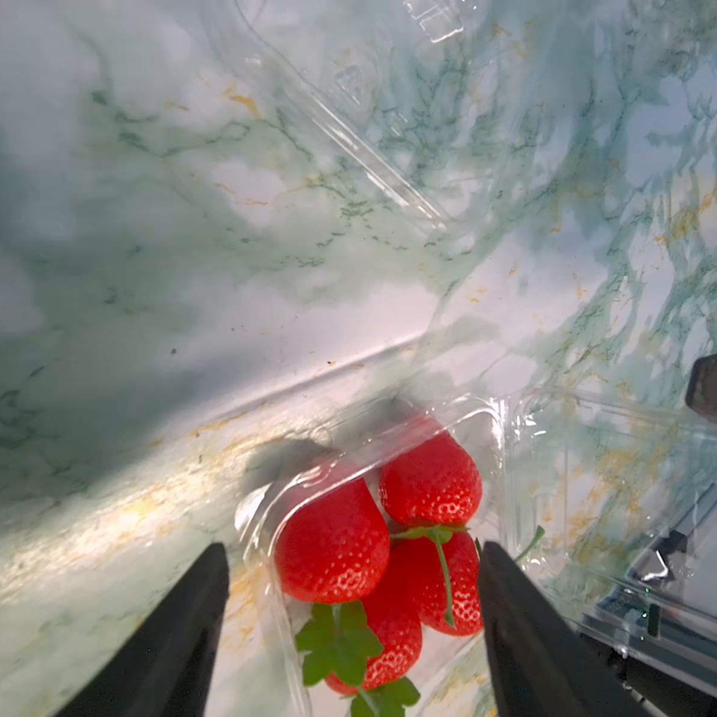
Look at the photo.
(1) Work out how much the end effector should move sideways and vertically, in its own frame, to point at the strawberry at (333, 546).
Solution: Left by 0.004 metres and down by 0.031 metres
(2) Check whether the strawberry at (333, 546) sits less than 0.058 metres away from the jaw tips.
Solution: Yes
